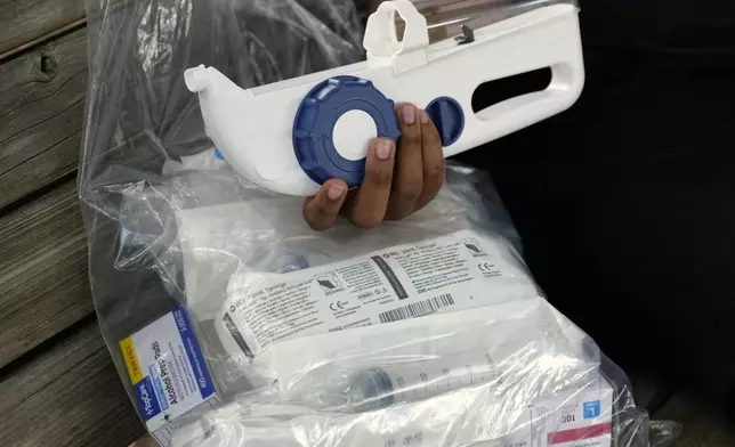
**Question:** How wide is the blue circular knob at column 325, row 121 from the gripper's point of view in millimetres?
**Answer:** 67 mm

